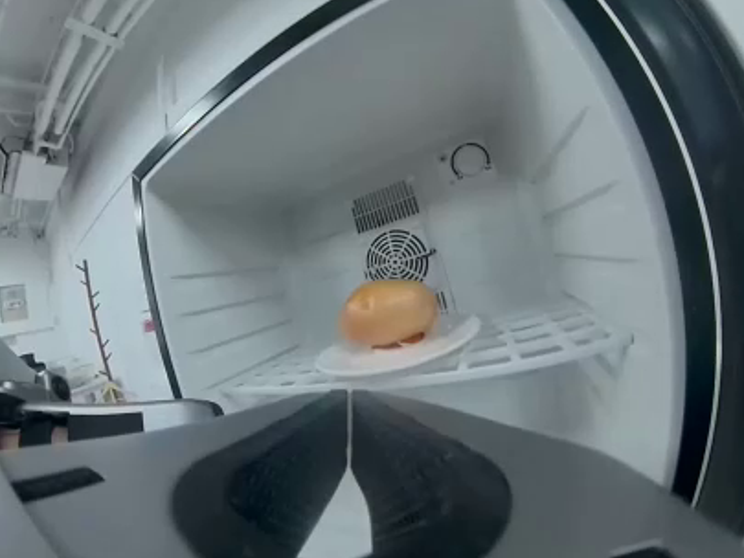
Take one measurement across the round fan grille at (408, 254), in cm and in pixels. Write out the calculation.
Real span ≈ 8.5 cm
Edge pixels: (366, 253), (432, 256)
Span in pixels = sqrt((432 - 366)^2 + (256 - 253)^2) = 66 px
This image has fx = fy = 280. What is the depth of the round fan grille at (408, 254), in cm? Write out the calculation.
Depth = focal length * real span / span in pixels = 280 * 8.5 / 66 = 36.1 cm
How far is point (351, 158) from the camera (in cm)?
33.4
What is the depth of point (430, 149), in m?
0.33
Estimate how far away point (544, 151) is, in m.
0.19
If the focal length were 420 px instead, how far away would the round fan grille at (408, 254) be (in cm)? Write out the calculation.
Depth = focal length * real span / span in pixels = 420 * 8.5 / 66 = 54.1 cm
